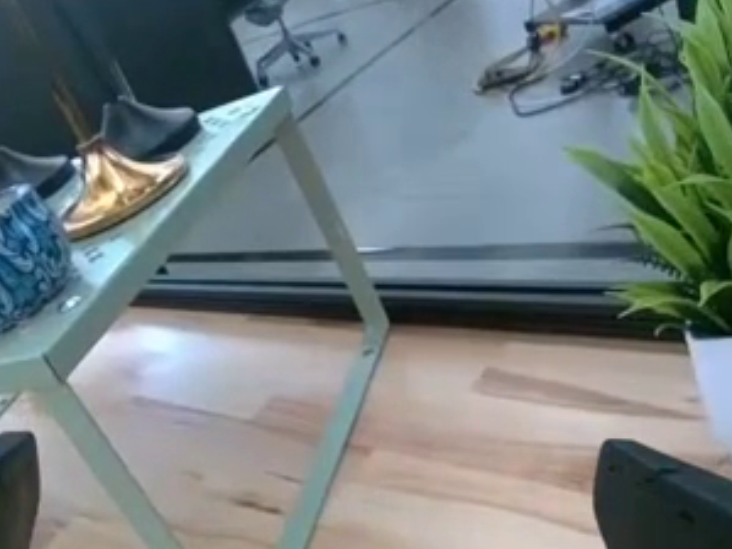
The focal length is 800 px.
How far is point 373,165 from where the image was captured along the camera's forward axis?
10.655ft

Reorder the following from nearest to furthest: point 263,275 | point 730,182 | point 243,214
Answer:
point 730,182 < point 263,275 < point 243,214

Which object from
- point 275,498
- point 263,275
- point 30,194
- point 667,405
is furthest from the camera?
point 263,275

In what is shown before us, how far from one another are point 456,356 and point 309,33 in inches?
208.60

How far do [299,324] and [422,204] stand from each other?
88.67 inches

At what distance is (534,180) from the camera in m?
2.602

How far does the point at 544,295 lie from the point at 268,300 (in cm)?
20.3

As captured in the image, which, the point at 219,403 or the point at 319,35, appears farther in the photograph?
the point at 319,35

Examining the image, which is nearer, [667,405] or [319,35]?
[667,405]

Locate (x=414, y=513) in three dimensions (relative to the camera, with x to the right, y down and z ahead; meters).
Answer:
(0.020, 0.102, 0.340)

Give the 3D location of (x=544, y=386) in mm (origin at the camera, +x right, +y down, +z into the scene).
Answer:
(82, 53, 385)

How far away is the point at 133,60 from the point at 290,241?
4.696ft

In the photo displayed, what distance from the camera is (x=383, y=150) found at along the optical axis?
3.357 metres

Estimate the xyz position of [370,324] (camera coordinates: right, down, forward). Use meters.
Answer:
(0.001, 0.030, 0.468)

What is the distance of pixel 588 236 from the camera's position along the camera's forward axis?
7.187 feet

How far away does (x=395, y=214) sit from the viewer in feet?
9.021

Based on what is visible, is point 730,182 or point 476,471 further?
point 476,471

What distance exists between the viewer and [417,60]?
14.328 feet

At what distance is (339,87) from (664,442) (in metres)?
4.325

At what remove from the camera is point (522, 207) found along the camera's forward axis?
2.461 meters

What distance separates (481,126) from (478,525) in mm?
2968

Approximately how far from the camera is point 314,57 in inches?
203.00

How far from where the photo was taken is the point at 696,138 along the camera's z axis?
10.06 inches
